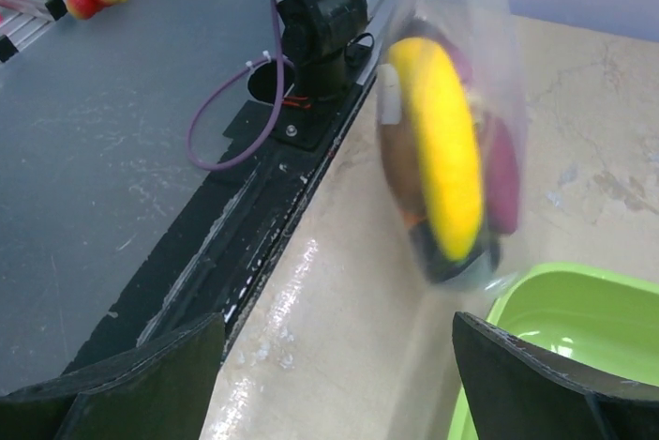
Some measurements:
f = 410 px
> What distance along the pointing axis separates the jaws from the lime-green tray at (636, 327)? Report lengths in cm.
10.1
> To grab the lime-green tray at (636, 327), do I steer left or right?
right
